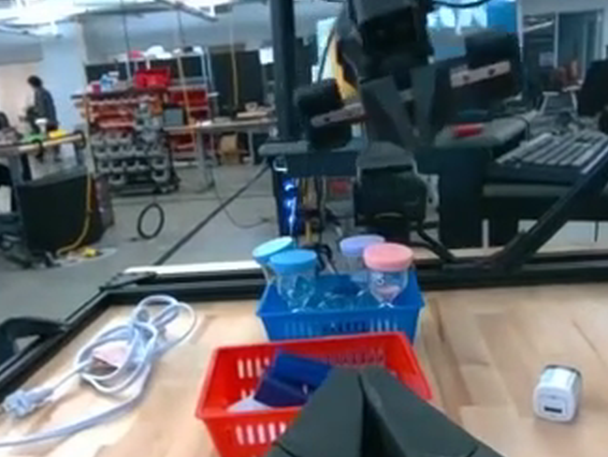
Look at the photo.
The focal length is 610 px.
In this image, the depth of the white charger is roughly 0.433 meters.
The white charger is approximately 0.032 meters in width.
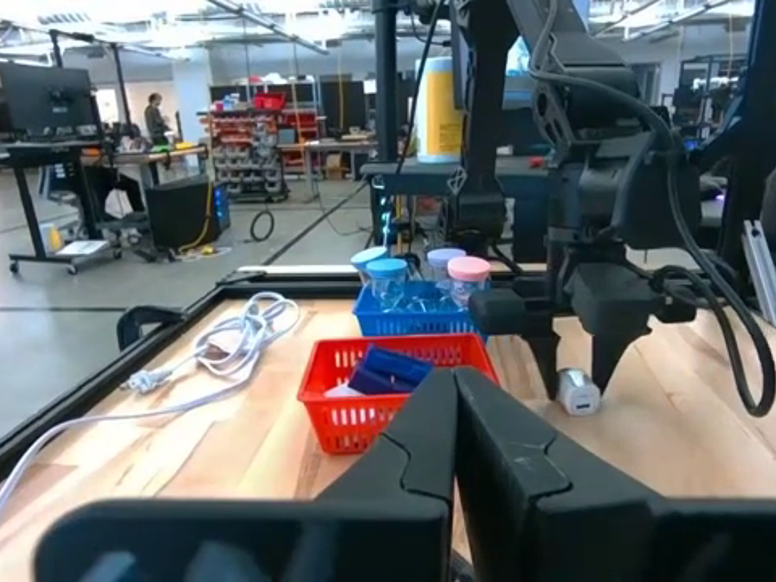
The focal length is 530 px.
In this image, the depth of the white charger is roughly 0.444 meters.
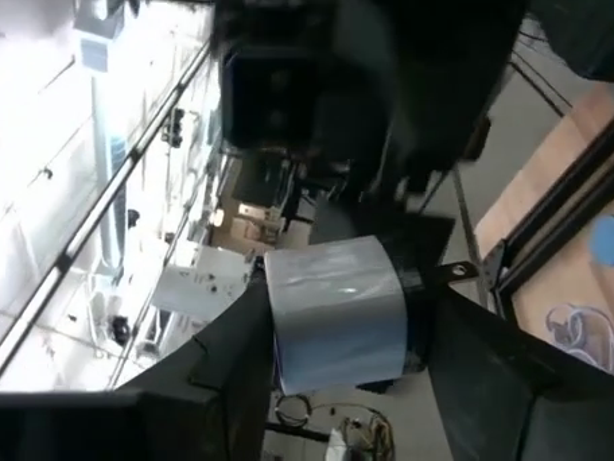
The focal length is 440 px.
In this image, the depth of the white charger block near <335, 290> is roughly 0.093 meters.
